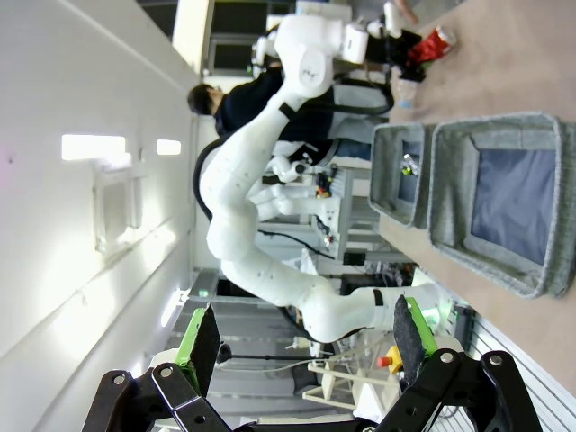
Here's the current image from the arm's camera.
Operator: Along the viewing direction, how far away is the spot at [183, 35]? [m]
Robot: about 5.57 m
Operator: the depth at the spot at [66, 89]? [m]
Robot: about 1.82 m
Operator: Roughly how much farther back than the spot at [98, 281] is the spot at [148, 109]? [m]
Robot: about 1.09 m
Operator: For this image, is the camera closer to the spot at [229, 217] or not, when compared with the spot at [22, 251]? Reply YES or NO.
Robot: YES
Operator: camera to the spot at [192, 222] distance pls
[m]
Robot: about 5.82 m
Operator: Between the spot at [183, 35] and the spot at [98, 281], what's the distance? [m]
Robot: about 5.26 m
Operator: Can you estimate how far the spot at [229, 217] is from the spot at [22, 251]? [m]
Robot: about 1.62 m
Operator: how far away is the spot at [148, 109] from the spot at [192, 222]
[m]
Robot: about 2.65 m
